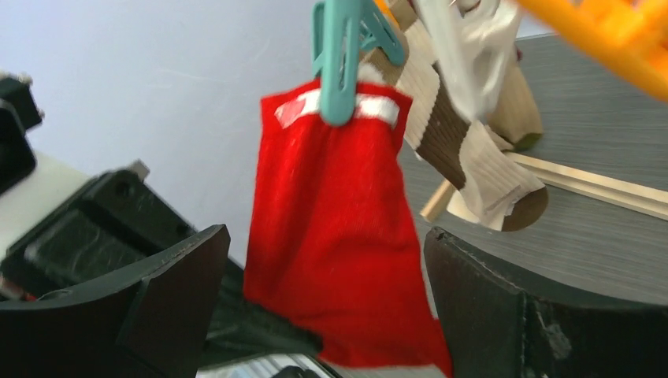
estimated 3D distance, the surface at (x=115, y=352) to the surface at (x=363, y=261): 9.1 centimetres.
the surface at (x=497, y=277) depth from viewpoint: 8.7 centimetres.
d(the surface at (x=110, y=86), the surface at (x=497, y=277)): 56.7 centimetres.
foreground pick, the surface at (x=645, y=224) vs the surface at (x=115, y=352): The surface at (x=115, y=352).
